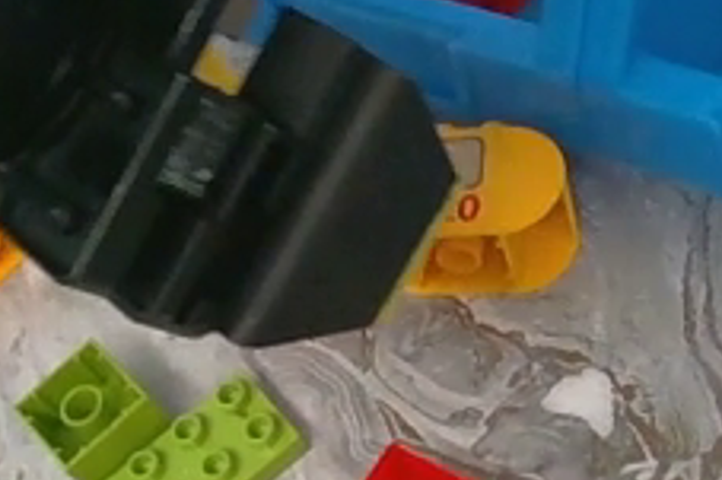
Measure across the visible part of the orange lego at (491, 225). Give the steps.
Actual size ≈ 4.9 cm
Edges: (491, 125), (491, 294)
Apparent size = 294 - 125 = 169 px
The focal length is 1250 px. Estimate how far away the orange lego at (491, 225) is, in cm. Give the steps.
Distance = focal length · actual size / apparent size = 1250 · 4.9 / 169 = 36.2 cm
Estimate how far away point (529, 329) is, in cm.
36.3
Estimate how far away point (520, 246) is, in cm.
35.8
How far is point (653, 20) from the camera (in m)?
0.33
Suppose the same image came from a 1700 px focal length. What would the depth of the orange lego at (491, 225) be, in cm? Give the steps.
Distance = focal length · actual size / apparent size = 1700 · 4.9 / 169 = 49.3 cm
